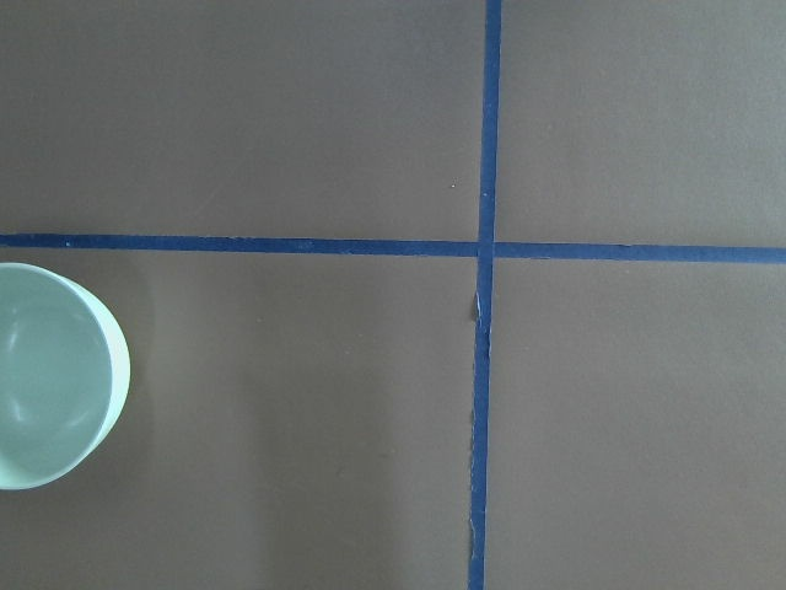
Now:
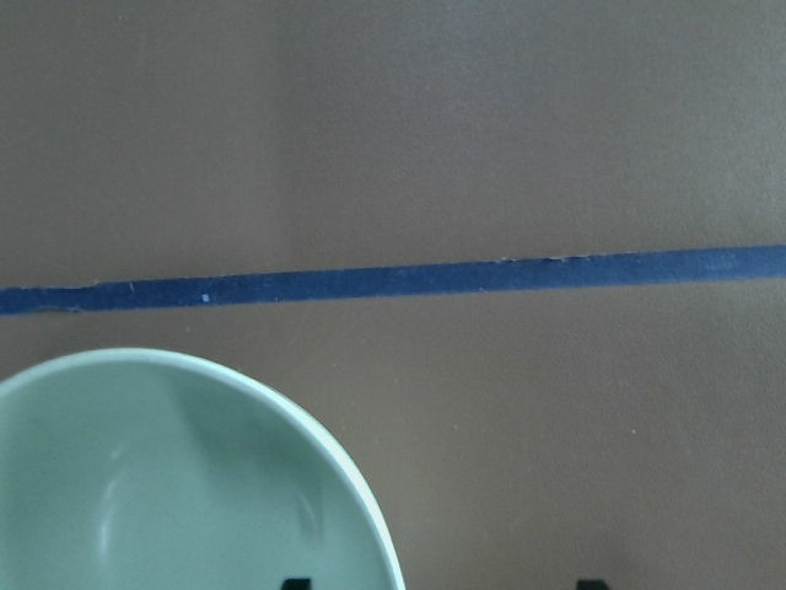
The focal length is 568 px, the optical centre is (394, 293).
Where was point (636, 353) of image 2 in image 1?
[264, 284]
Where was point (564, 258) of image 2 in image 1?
[236, 238]
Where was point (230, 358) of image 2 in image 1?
[78, 274]
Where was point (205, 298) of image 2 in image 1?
[67, 244]
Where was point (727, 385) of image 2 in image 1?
[302, 301]
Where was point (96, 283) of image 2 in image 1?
[15, 233]
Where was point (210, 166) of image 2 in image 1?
[73, 179]
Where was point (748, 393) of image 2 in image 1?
[310, 305]
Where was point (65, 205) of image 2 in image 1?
[1, 192]
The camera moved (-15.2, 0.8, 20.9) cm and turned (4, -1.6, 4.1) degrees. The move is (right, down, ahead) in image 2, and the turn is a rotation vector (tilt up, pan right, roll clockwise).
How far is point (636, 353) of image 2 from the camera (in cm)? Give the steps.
Match in image 1: (264, 284)
Lens distortion: small
Corrected for the turn = (264, 284) rotated by (-4, 1.6, -4.1) degrees = (281, 332)
Shift in x = 281 − 636 = -355 px
Pixels from centre = 281 − 394 = -113 px
Depth = (focal length × move right − pixels from centre × move ahead) ÷ shift = (568 × (-15.2) − (-113) × 20.9) ÷ (-355) = (-8633.6 − (-2361.7)) ÷ (-355) = -6271.9 ÷ (-355) = 17.7 cm
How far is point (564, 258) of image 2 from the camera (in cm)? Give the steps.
Match in image 1: (236, 238)
Lens distortion: small
Corrected for the turn = (236, 238) rotated by (-4, 1.6, -4.1) degrees = (251, 289)
Shift in x = 251 − 564 = -313 px
Pixels from centre = 251 − 394 = -143 px
Depth = (focal length × move right − pixels from centre × move ahead) ÷ shift = (568 × (-15.2) − (-143) × 20.9) ÷ (-313) = (-8633.6 − (-2988.7)) ÷ (-313) = -5644.9 ÷ (-313) = 18.0 cm
